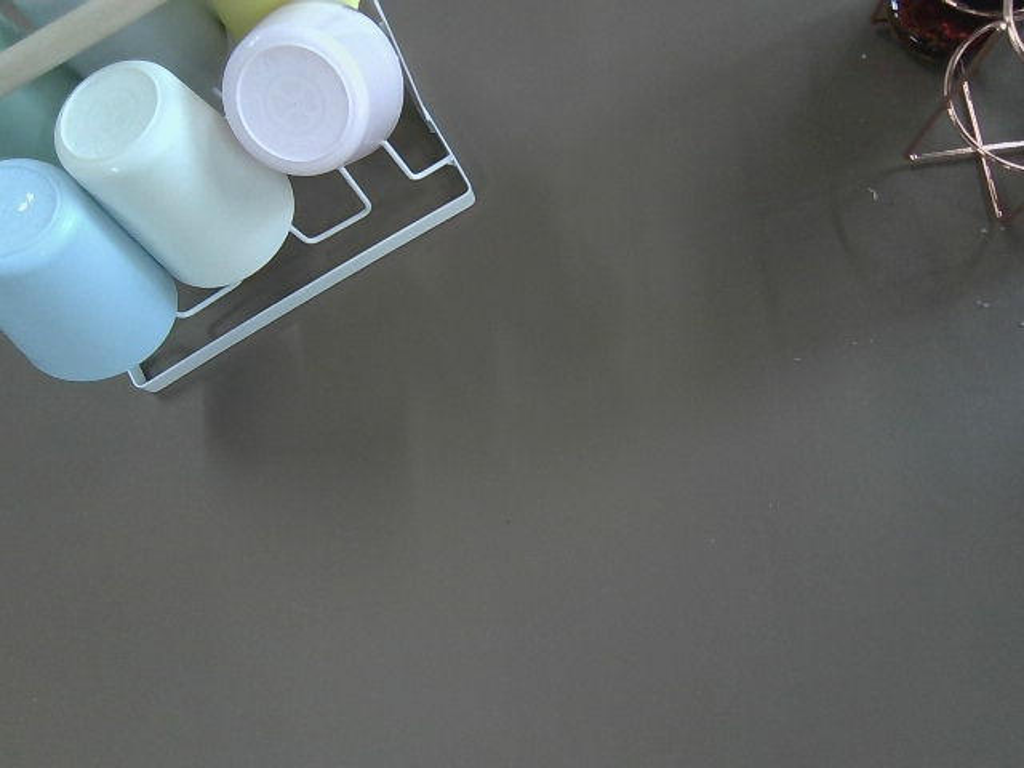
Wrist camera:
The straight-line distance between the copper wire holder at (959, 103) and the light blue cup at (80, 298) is 46 cm.
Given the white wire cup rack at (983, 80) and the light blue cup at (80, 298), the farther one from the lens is the white wire cup rack.
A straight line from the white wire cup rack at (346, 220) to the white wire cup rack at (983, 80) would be 38 cm long.
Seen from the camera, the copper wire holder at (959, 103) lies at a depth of 42 cm.
